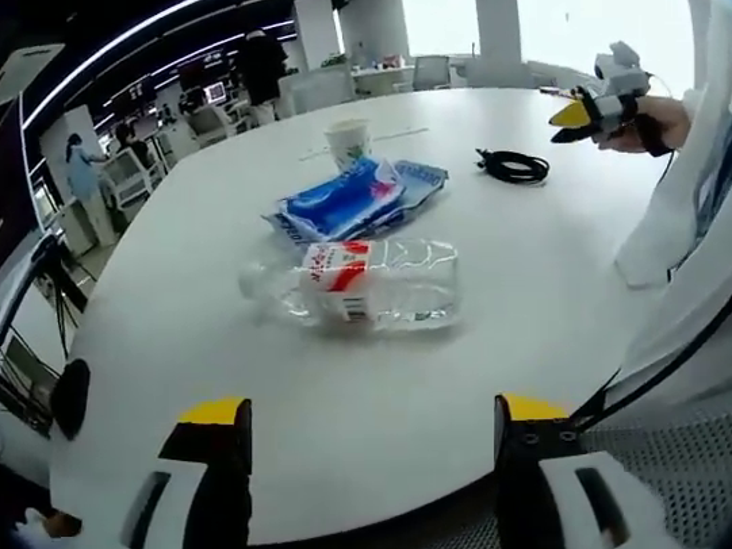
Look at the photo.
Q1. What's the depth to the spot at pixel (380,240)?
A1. 11.6 inches, roughly.

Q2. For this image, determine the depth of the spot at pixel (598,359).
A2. 6.1 inches, roughly.

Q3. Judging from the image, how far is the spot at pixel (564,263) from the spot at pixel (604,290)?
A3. Around 2.0 inches.

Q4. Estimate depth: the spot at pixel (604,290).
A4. 7.7 inches.

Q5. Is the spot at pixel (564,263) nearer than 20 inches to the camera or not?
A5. yes

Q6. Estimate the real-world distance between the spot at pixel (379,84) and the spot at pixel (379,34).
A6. Somewhere around 84.8 inches.

